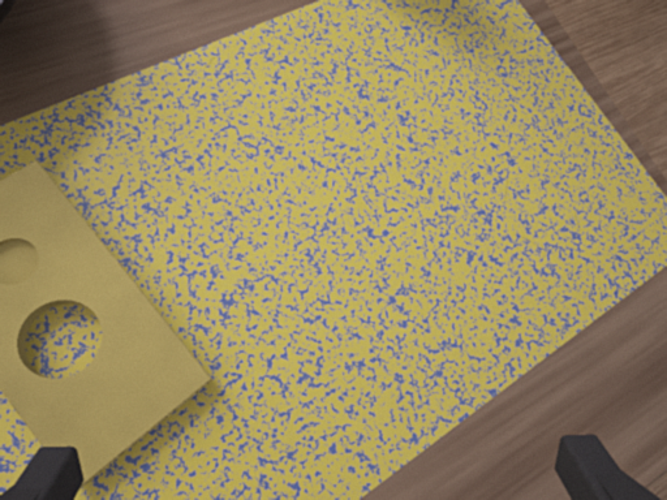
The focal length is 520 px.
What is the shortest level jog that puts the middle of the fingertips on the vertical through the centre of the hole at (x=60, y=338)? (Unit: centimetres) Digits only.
8.8
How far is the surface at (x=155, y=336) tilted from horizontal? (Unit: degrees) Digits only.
0
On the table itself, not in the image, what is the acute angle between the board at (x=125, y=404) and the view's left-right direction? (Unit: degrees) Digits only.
49
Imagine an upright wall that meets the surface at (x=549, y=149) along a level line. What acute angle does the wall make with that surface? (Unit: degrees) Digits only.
90
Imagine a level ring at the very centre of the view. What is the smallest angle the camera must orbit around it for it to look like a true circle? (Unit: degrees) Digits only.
19
